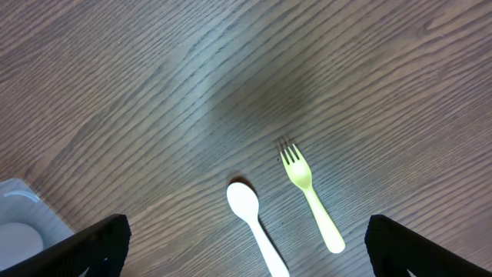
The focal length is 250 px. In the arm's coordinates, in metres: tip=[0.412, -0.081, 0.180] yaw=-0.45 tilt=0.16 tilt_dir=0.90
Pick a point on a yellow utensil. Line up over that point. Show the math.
Yellow utensil: at (297, 169)
Where the gripper would land: (239, 123)
Error right in the image ≈ 0.066 m
Error up in the image ≈ -0.052 m
Image right, in the arm's axes = (cos(yaw), sin(yaw)) = (cos(-0.45), sin(-0.45)) = (0.900, -0.435)
Image up, in the arm's axes = (-sin(yaw), cos(yaw)) = (0.435, 0.900)
Move = error right × image right + error up × image up = 0.066 × (0.900, -0.435) + (-0.052) × (0.435, 0.900) = (0.037, -0.076) m
New position = tip + move = (0.412, -0.081) + (0.037, -0.076) = (0.449, -0.157) m
Length of the move = √(0.037² + (-0.076)²) = 0.085 m
Lined up before moving (within 0.02 m)? 0.085 ≥ 0.02, so no
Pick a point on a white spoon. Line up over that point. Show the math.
White spoon: at (241, 196)
Where the gripper would land: (239, 123)
Error right in the image ≈ 0.003 m
Error up in the image ≈ -0.086 m
Image right, in the arm's axes = (cos(yaw), sin(yaw)) = (cos(-0.45), sin(-0.45)) = (0.900, -0.435)
Image up, in the arm's axes = (-sin(yaw), cos(yaw)) = (0.435, 0.900)
Move = error right × image right + error up × image up = 0.003 × (0.900, -0.435) + (-0.086) × (0.435, 0.900) = (-0.035, -0.079) m
New position = tip + move = (0.412, -0.081) + (-0.035, -0.079) = (0.377, -0.160) m
Length of the move = √((-0.035)² + (-0.079)²) = 0.086 m
Lined up before moving (within 0.02 m)? 0.086 ≥ 0.02, so no
